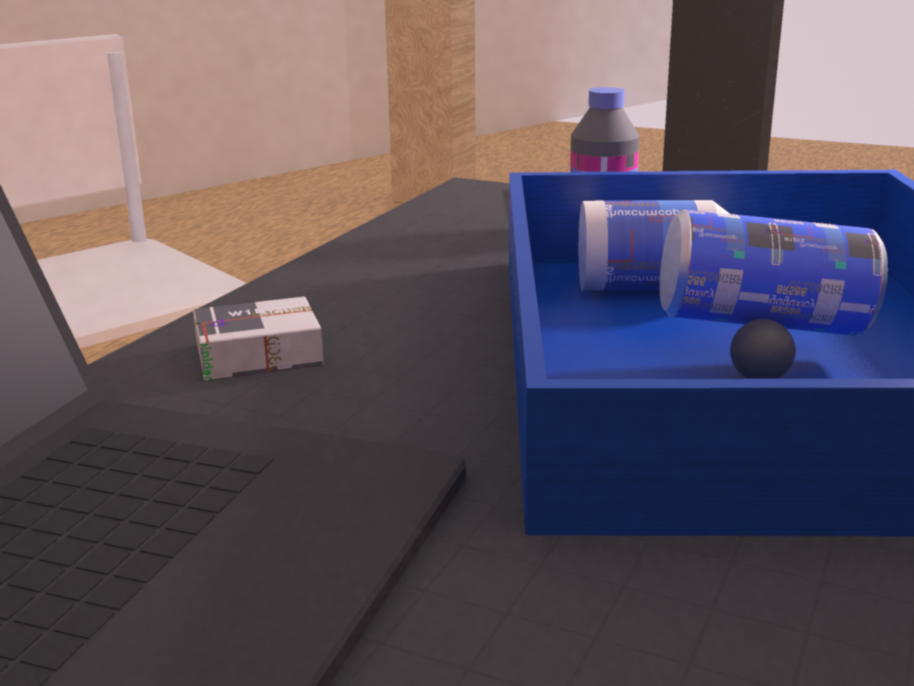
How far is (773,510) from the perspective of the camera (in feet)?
1.572

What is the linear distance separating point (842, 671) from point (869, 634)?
0.092ft

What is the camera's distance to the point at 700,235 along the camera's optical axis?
2.031 ft

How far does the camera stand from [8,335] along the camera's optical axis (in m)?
0.552

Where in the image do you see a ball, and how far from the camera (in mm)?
(762, 350), 611 mm

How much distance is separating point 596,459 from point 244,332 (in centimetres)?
27.4

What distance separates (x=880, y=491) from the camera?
47.4 cm

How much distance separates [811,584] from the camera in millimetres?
450

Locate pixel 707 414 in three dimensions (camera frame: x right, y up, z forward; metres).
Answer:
(0.110, -0.031, 0.462)

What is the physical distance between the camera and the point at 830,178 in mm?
815

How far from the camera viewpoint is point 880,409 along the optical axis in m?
0.459

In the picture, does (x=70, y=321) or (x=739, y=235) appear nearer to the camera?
(x=739, y=235)

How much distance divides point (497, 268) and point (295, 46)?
384.8 cm

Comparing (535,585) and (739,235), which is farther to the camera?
(739,235)

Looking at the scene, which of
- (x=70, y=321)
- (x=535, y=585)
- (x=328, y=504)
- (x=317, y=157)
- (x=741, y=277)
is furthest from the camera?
(x=317, y=157)

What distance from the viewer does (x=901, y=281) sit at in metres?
0.786

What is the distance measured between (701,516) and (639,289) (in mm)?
312

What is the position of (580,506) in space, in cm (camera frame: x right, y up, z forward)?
(5.6, -7.4, 48.1)

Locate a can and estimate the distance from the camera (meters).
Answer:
[772,272], 0.616 meters
